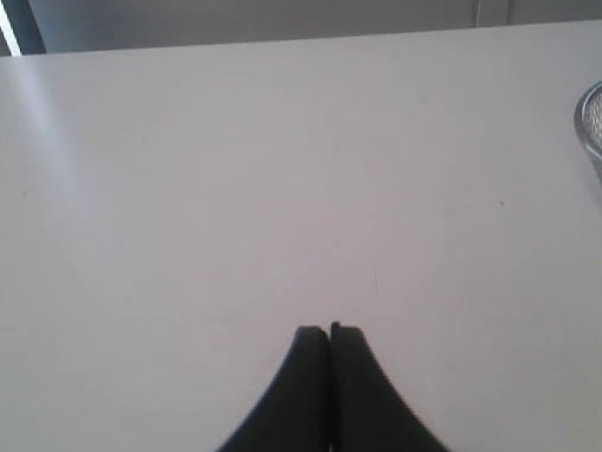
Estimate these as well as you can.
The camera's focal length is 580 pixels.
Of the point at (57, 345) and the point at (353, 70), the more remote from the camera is the point at (353, 70).
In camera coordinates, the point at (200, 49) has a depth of 29.4 in.
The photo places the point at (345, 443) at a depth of 3.1 in.
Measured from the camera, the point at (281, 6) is 38.5 in away.
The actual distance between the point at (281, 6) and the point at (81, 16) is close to 12.9 in.
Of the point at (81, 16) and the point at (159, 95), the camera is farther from the point at (81, 16).
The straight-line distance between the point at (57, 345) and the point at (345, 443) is 11.6 in.
